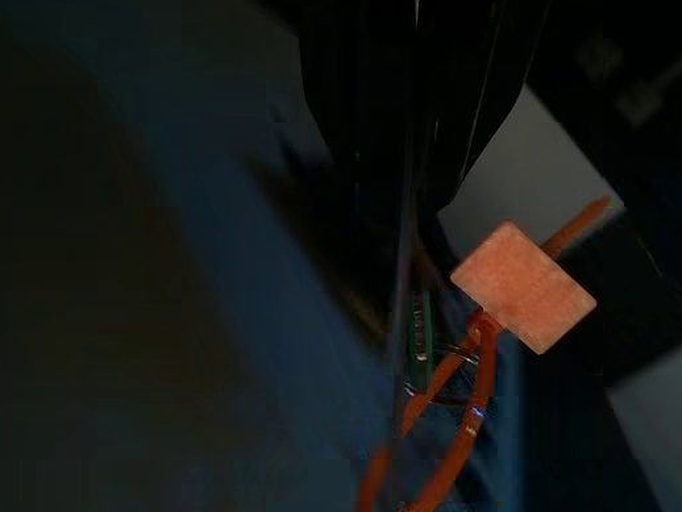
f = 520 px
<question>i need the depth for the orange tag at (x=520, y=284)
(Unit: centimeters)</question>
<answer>That's 19.0cm.</answer>
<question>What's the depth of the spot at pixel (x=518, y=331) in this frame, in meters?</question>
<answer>It's roughly 0.191m from the lens.</answer>
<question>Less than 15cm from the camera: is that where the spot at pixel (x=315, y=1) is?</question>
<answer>Yes.</answer>
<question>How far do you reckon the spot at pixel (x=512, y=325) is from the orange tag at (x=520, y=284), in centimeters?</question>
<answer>That's roughly 1.5cm.</answer>
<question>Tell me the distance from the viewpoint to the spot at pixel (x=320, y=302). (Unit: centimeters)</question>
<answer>Maybe 19.2cm.</answer>
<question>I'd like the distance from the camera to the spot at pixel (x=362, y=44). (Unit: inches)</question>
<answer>2.7in or so.</answer>
